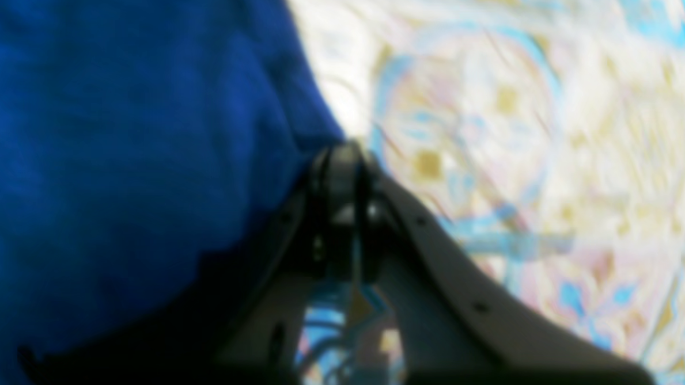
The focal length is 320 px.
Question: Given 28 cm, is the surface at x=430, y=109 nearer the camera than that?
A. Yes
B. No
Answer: A.

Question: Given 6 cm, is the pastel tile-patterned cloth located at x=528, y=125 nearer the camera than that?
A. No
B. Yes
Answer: A.

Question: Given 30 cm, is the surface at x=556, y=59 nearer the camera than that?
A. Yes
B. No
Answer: A.

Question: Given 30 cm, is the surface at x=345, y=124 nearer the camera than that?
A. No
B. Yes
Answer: B.

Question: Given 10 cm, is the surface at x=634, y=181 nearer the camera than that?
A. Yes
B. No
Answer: B.

